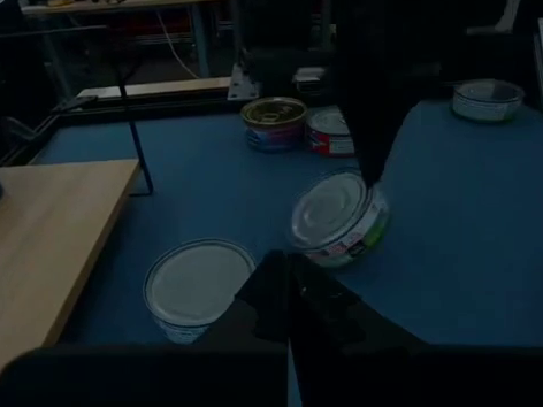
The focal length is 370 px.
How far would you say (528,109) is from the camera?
0.541 metres

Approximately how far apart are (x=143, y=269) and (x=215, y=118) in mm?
316

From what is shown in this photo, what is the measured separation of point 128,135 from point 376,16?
424 millimetres

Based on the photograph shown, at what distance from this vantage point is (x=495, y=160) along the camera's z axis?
0.441 meters

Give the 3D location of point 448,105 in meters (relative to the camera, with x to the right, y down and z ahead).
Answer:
(0.265, -0.148, 0.568)

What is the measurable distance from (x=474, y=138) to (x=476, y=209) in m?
0.154

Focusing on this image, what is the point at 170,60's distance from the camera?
333.0cm

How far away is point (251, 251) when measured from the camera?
1.120 feet

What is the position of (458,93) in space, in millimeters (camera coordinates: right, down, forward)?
(262, -154, 531)

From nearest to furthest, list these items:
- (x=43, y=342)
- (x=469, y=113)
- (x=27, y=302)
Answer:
(x=43, y=342) < (x=27, y=302) < (x=469, y=113)

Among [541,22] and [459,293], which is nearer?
[459,293]

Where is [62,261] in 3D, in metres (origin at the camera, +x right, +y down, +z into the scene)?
(-0.162, 0.045, 0.282)

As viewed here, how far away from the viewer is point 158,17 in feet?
10.048

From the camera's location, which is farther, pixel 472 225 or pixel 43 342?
pixel 472 225

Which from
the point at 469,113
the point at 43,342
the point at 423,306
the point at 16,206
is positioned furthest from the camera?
the point at 469,113

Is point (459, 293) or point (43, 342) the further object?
point (459, 293)

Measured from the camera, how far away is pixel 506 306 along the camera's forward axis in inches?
11.03

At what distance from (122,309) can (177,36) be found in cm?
329.2

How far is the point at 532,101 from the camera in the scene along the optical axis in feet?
1.798

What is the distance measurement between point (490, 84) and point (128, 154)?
524 millimetres

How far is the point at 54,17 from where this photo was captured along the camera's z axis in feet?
8.272

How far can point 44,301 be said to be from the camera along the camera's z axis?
24.9 centimetres

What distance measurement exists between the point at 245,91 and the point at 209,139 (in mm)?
136
